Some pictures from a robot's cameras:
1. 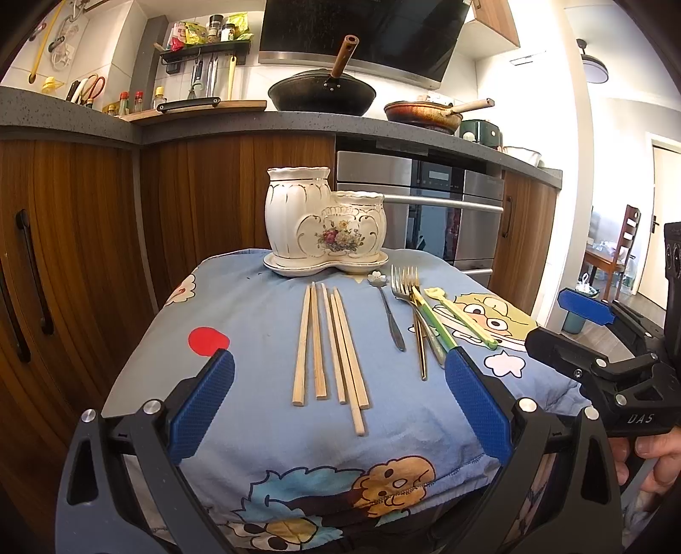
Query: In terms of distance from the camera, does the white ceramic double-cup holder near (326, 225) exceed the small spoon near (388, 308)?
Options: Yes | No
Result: Yes
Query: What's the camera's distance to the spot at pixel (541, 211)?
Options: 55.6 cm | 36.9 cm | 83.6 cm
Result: 83.6 cm
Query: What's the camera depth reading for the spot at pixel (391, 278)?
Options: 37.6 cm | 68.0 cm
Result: 37.6 cm
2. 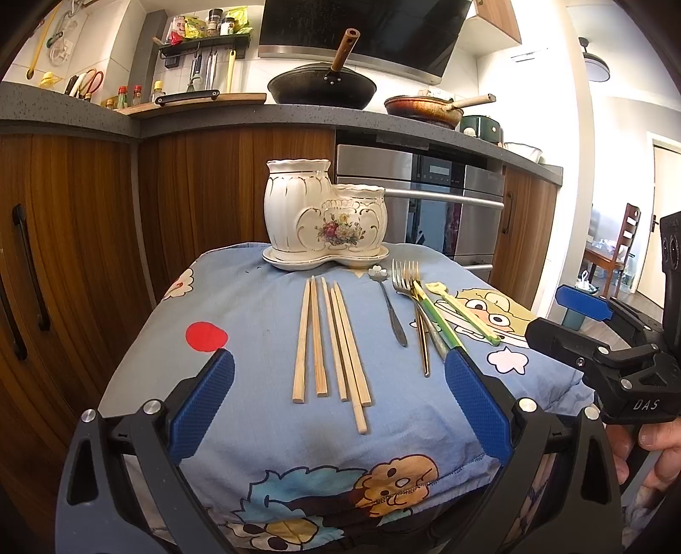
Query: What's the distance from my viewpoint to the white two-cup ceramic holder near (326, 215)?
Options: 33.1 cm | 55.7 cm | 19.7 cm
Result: 33.1 cm
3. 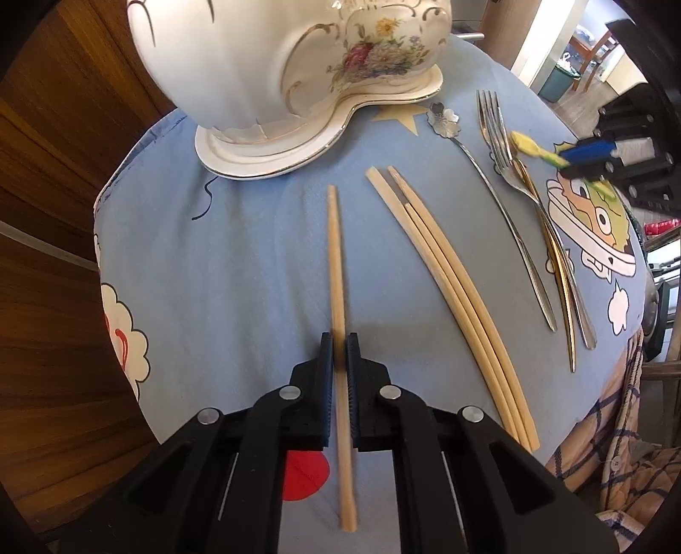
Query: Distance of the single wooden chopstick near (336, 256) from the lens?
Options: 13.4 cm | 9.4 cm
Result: 13.4 cm
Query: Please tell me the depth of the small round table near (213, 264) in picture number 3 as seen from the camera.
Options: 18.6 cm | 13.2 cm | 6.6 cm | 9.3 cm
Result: 13.2 cm
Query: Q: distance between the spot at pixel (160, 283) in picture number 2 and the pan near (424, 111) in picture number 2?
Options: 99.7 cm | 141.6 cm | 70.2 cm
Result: 99.7 cm
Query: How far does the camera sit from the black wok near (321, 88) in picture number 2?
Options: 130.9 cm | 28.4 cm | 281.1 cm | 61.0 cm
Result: 61.0 cm
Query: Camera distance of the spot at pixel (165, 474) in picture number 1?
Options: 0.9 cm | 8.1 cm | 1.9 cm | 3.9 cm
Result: 3.9 cm
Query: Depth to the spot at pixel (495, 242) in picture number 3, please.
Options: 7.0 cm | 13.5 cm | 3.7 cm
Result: 13.5 cm
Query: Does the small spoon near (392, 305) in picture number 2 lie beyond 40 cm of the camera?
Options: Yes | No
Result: No
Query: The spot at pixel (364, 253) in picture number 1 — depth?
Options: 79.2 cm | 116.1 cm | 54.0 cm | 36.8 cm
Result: 36.8 cm
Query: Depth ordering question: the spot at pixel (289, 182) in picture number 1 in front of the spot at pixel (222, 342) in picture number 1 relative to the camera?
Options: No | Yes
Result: No
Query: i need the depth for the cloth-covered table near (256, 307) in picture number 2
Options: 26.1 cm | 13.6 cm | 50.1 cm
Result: 26.1 cm
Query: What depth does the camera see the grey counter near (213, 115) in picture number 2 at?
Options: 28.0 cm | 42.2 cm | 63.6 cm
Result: 42.2 cm
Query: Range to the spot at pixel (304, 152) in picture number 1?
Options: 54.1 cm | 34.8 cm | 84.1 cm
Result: 54.1 cm
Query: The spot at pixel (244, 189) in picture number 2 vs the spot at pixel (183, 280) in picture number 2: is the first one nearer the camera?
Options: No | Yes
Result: No
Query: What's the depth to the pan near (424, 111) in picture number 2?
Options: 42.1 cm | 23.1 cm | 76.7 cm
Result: 76.7 cm
